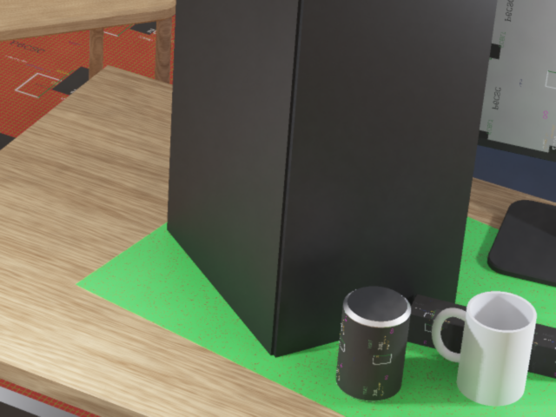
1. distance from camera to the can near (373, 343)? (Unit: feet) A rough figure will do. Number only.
7
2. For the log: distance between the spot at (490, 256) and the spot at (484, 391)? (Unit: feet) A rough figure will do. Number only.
1
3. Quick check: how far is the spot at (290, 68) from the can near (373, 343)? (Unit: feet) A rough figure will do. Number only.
1
